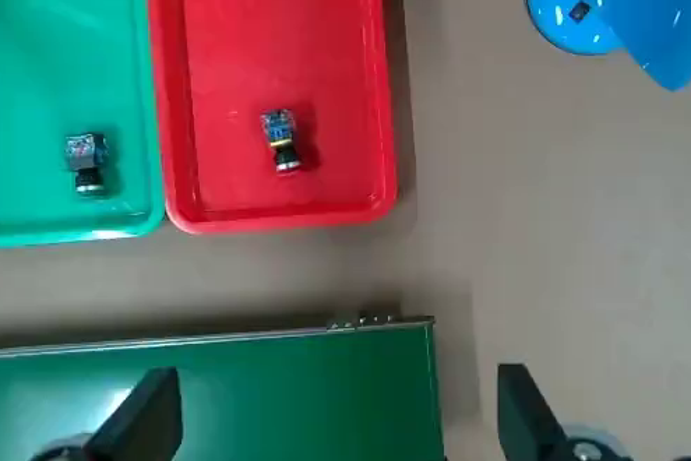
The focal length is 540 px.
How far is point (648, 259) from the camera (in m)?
0.61
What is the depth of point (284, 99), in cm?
62.7
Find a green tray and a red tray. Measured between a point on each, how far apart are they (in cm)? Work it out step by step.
Green tray: at (38, 37), depth ≈ 64.2 cm
Red tray: at (267, 18), depth ≈ 62.5 cm
Gap in the image plane ≈ 27.9 cm
Depth gap = 64.2 − 62.5 = 1.7 cm
Total distance = √(gap in the image plane² + depth gap²) = √(27.9² + 1.7²) = 28.0 cm
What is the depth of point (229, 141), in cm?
63.3
